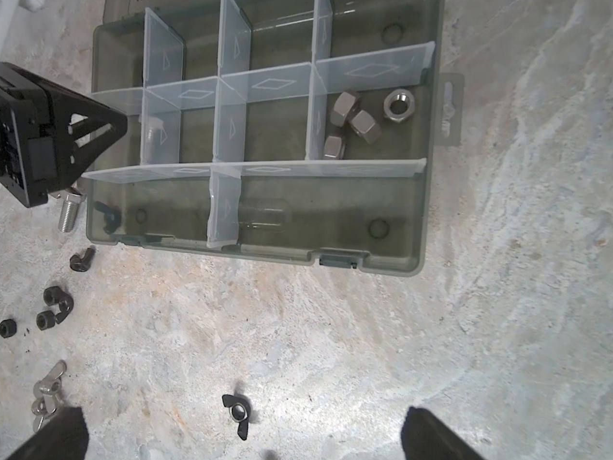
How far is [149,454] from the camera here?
12.68 inches

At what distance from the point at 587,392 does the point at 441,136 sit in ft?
0.595

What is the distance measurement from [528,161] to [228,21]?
238mm

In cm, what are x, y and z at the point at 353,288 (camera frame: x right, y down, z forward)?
(3.5, 4.6, 28.0)

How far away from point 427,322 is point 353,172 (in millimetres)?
120

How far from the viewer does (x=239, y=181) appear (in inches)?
11.43

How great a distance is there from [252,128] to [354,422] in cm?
25.4

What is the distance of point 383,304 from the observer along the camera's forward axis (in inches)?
10.82

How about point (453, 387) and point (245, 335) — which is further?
point (245, 335)

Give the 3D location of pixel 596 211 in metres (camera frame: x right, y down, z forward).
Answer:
(0.179, -0.010, 0.249)

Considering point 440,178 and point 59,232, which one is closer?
point 440,178

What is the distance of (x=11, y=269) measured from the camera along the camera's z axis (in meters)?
0.377

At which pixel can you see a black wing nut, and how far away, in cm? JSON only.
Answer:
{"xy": [237, 413], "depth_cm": 29.6}

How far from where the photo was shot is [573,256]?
0.251 metres

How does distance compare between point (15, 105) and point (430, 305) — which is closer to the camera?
point (15, 105)

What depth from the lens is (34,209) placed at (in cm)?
36.8

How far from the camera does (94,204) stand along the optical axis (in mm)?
293

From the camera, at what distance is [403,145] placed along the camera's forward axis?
27.0 centimetres
